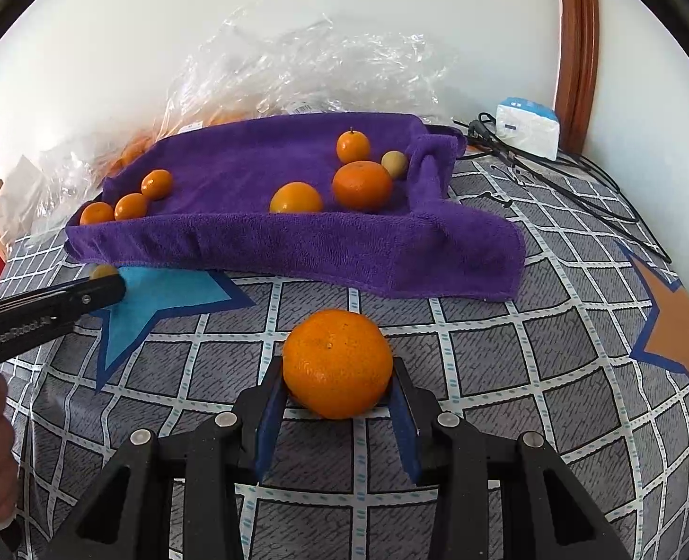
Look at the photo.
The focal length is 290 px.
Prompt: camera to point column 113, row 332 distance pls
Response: 14.4 centimeters

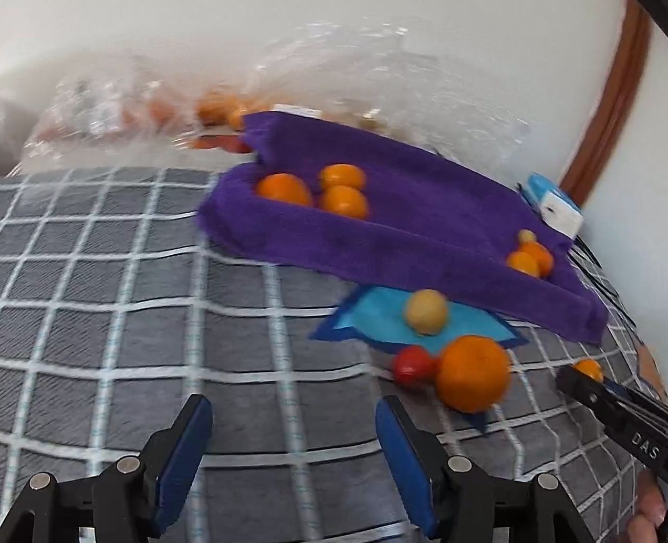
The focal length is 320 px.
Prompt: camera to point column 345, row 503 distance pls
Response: 10.4 centimeters

